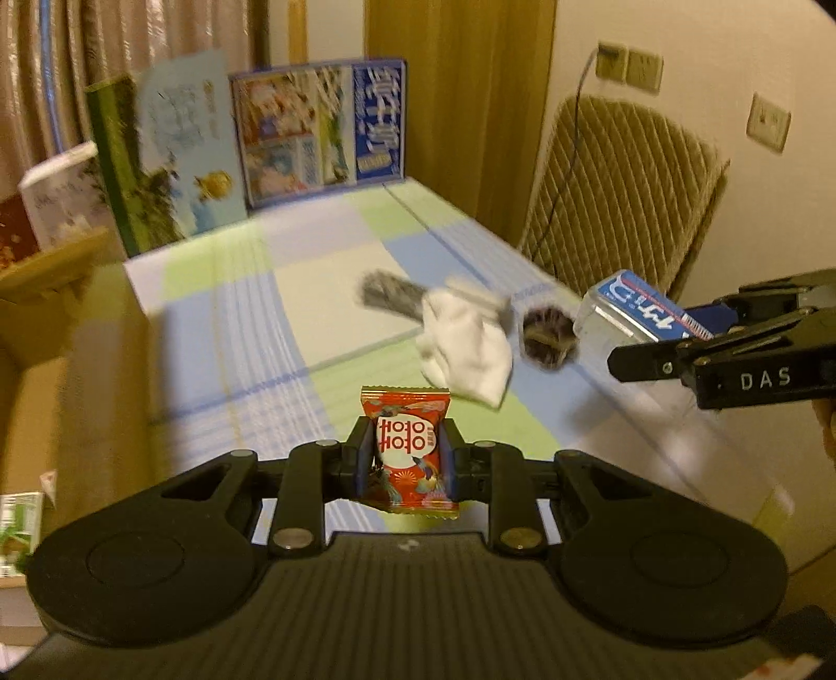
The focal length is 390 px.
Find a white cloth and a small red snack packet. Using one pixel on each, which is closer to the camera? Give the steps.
White cloth: at (463, 346), depth ~ 31.2 cm
Small red snack packet: at (407, 483), depth ~ 12.8 cm
Depths: 12.8 < 31.2
Answer: small red snack packet
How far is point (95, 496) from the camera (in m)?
0.142
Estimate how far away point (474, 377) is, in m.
0.311
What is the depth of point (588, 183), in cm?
77.2
